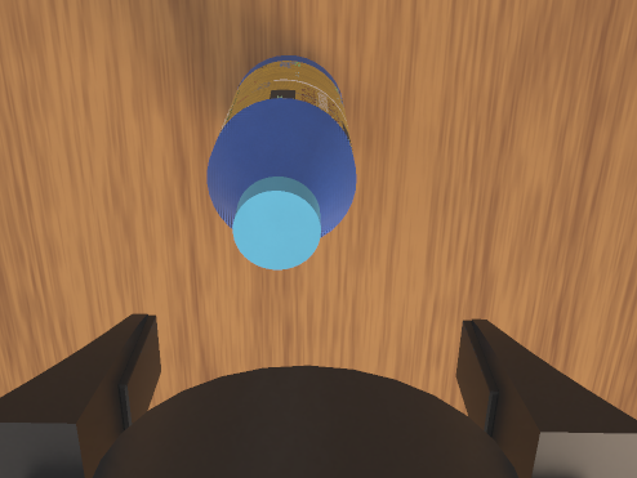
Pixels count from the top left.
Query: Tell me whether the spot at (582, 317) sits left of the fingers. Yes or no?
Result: No
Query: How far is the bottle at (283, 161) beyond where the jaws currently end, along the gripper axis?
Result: 9.4cm
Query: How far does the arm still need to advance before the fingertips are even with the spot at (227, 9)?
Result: 22.2cm
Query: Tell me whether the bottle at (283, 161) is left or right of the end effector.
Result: Left
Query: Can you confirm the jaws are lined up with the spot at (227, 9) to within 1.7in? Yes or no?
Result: No
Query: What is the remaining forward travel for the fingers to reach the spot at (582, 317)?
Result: 22.8cm
